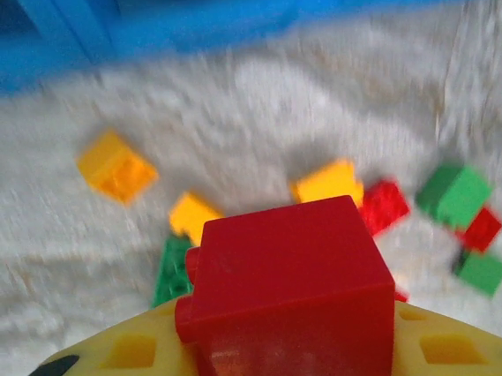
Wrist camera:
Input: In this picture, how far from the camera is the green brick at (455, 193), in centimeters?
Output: The camera is 25.3 centimeters from the green brick at (455, 193).
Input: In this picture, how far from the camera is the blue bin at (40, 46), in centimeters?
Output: The camera is 16.8 centimeters from the blue bin at (40, 46).
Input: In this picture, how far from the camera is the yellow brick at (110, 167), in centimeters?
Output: The camera is 20.6 centimeters from the yellow brick at (110, 167).
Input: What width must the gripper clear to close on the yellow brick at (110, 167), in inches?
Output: roughly 1.6 inches
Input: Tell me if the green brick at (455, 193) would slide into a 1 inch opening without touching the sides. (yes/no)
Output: no
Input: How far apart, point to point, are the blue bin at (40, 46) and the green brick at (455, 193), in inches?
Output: Straight line: 10.6 inches.
